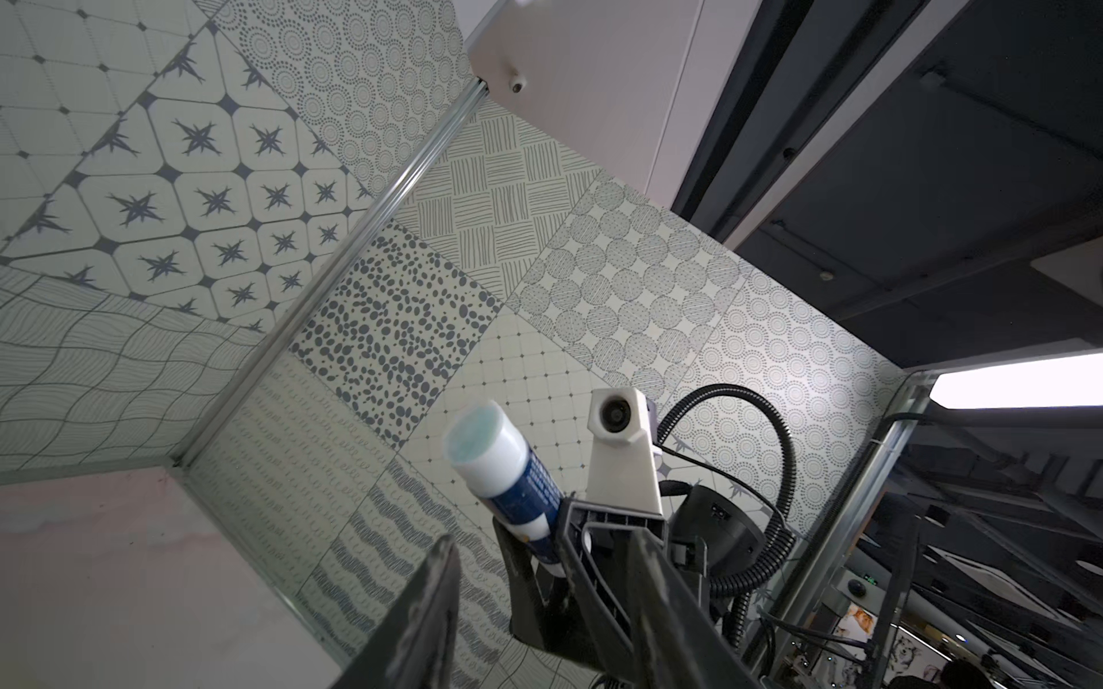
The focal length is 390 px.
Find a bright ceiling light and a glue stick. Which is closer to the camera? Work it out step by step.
Bright ceiling light: at (959, 391), depth ~ 57.6 cm
Glue stick: at (488, 453), depth ~ 12.0 cm
Comparison: 12.0 < 57.6
Closer to the camera: glue stick
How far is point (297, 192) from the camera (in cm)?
66.7
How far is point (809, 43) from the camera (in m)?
2.069
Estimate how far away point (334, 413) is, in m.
0.765
